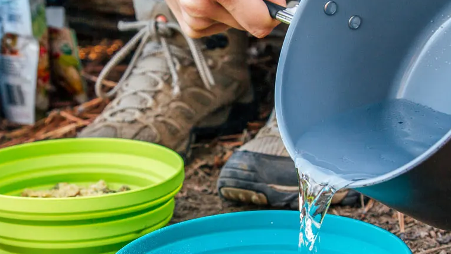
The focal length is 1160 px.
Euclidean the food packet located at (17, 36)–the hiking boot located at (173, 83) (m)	0.187
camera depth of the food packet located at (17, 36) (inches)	42.6
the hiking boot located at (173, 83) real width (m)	0.131
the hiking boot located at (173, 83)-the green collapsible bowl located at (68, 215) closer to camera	green collapsible bowl
